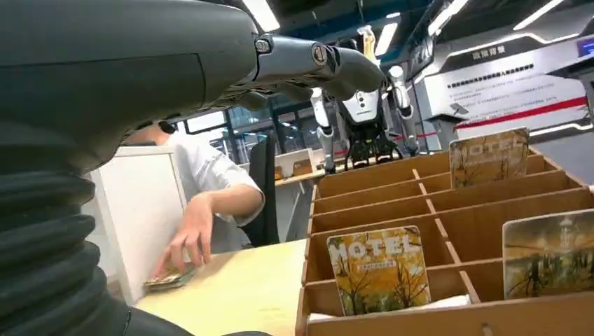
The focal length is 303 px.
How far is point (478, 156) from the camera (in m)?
0.21
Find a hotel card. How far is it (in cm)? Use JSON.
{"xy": [379, 269], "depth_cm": 17.4}
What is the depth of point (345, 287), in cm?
18.0
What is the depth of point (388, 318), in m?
0.15
